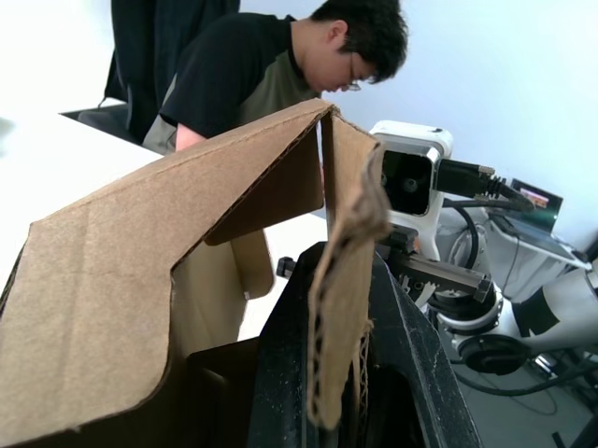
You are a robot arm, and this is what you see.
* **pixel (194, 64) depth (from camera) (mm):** 852
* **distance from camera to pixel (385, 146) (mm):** 194
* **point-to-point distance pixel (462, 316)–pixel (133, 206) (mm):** 354
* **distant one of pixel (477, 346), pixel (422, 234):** pixel (477, 346)
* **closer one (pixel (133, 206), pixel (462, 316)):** pixel (133, 206)
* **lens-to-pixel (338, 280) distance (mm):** 63
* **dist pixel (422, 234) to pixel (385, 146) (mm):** 54
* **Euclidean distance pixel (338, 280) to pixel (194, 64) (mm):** 907
